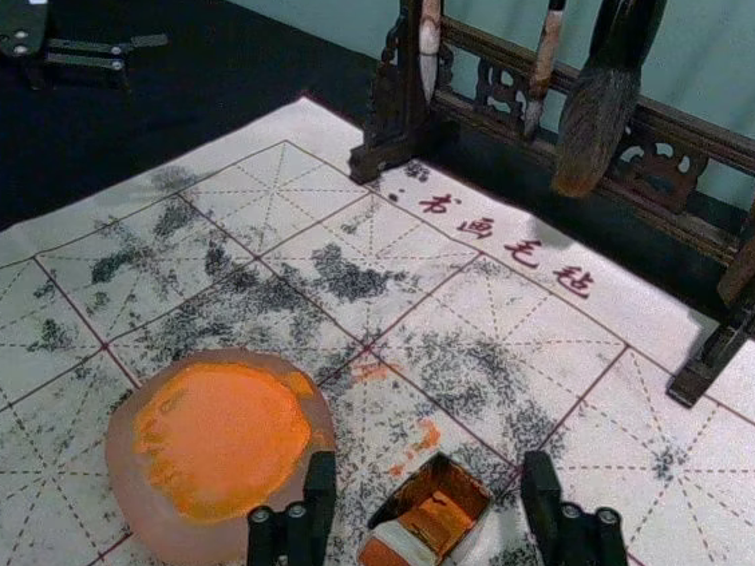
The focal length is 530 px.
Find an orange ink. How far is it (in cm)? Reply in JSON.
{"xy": [222, 434], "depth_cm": 22.6}
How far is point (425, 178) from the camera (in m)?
0.382
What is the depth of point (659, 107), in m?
0.244
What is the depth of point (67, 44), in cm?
26.6
